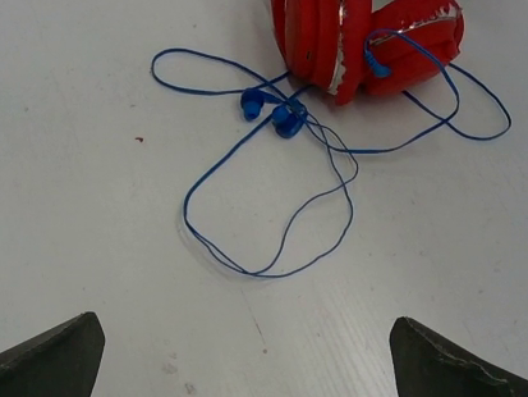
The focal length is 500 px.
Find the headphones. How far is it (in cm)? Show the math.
Pixel: (338, 45)
Opposite edges: (275, 32), (463, 32)
Size in the image = 463 - 275 = 188 px
Physical size ≈ 13.1 cm
Distance from the camera = focal length * physical size / size in the image = 500 * 13.1 / 188 = 34.8 cm
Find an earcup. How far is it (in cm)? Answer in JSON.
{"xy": [426, 16], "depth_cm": 31.4}
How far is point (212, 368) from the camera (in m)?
0.280
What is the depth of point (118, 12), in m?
0.359
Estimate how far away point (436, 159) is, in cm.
37.6
